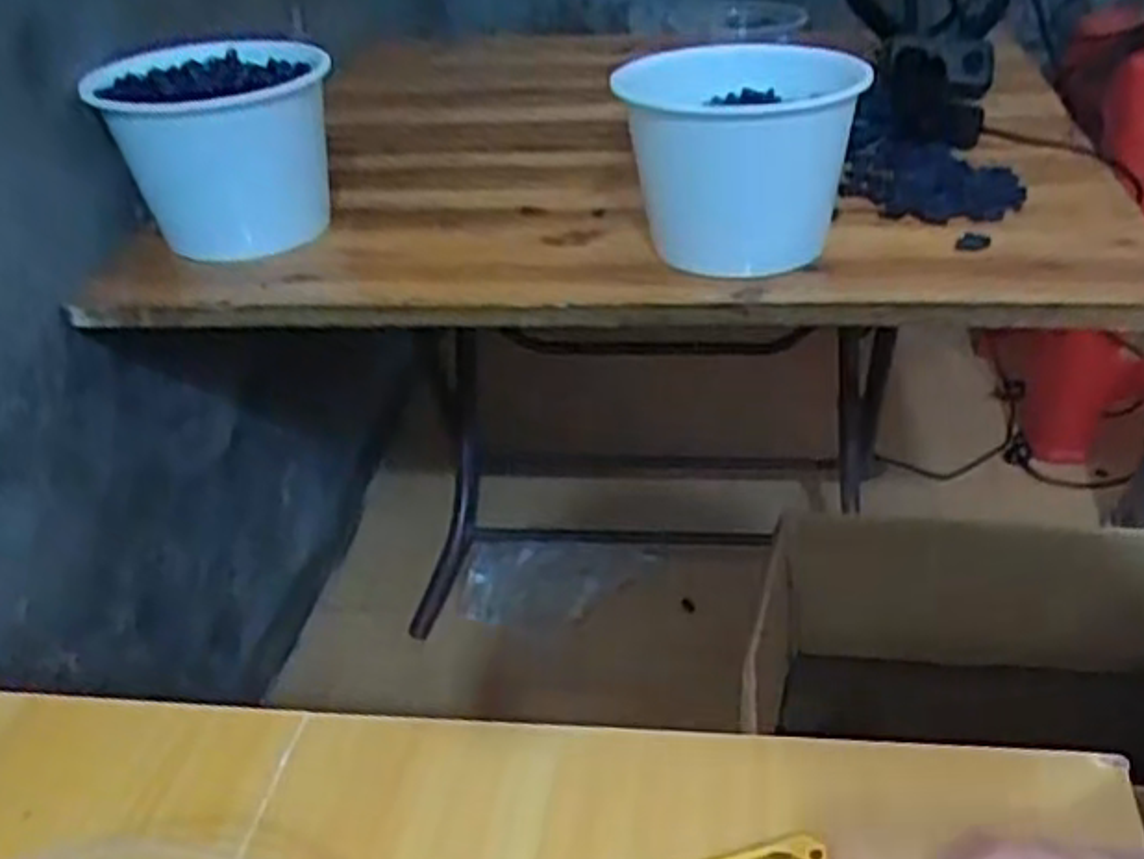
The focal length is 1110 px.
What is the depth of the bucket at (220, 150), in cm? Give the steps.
Edge pixels: (78, 95), (324, 95)
Actual size ≈ 18.7 cm
Size in pixels = 324 - 78 = 246 px
Distance = focal length * actual size / size in pixels = 1110 * 18.7 / 246 = 84.4 cm
